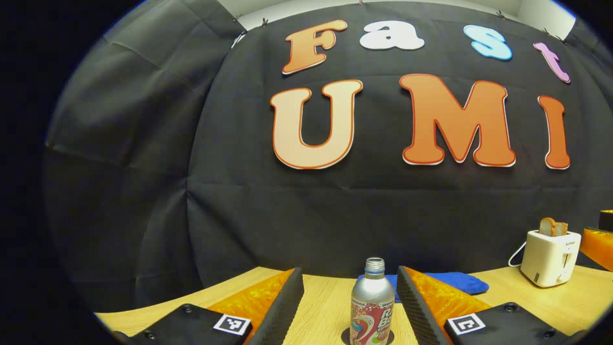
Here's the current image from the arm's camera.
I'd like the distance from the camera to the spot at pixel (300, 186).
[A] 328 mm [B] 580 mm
B
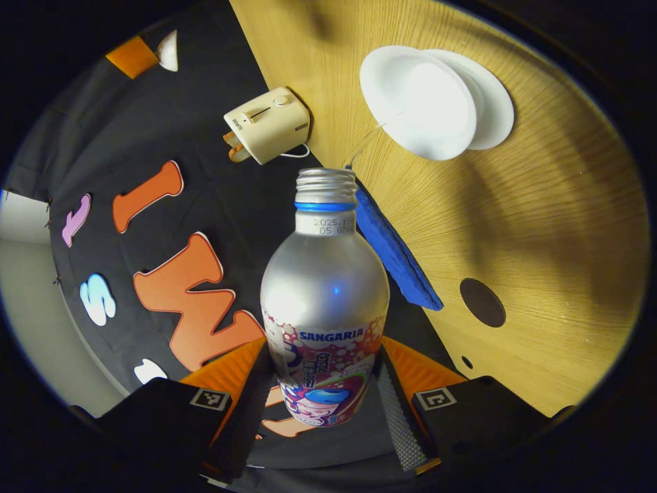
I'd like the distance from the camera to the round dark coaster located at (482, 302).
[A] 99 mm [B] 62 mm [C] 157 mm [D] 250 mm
D
